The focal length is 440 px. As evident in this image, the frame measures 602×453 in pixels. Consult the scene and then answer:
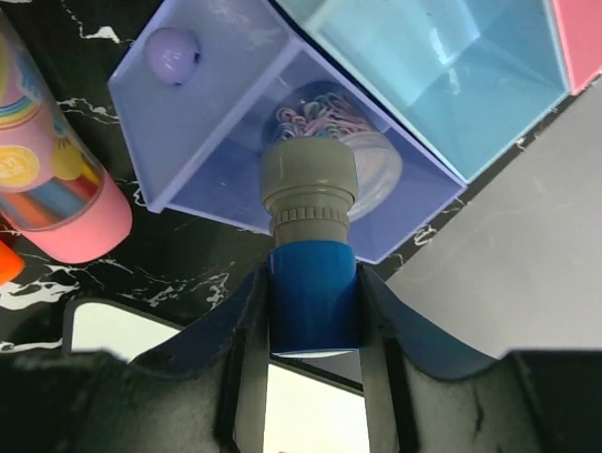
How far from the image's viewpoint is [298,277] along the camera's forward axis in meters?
0.123

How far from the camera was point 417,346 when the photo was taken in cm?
7.7

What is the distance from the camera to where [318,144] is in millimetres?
133

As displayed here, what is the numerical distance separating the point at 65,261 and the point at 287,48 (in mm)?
144

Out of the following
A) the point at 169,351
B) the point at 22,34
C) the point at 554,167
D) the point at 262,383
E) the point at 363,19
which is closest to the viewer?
the point at 169,351

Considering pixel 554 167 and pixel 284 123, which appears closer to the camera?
pixel 284 123

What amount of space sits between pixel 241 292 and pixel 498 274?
37.8 centimetres

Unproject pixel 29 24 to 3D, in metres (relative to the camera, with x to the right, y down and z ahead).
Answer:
(-0.098, -0.073, 0.158)

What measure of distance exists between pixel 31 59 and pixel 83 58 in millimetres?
31

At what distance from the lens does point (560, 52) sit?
0.194 metres

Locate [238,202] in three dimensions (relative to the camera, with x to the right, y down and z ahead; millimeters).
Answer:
(-27, -11, 193)

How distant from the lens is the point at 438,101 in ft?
0.887

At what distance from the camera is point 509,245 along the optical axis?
0.423 m

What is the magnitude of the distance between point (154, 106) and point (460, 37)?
19.3 cm

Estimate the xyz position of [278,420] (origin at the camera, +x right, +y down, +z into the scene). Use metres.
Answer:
(-0.014, 0.124, 0.281)

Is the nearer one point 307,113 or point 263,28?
point 263,28

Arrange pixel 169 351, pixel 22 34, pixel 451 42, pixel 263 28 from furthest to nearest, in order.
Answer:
pixel 451 42 > pixel 22 34 > pixel 263 28 > pixel 169 351

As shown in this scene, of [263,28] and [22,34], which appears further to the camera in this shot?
[22,34]

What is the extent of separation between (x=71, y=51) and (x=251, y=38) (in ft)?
0.274

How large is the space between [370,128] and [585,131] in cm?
29.5

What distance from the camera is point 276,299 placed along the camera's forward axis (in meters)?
0.125

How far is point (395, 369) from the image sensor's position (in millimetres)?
69

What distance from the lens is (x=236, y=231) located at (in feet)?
0.999
